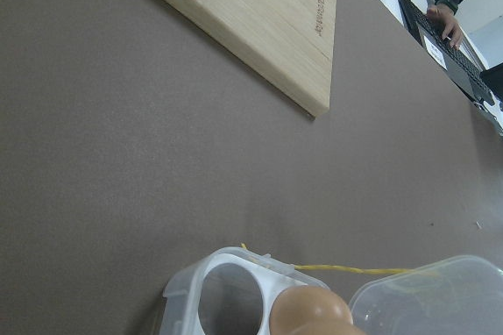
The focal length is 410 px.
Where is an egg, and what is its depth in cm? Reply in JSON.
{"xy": [302, 304], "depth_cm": 20.8}
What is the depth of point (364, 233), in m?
0.366
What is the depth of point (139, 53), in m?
0.259
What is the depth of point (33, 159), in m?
0.193
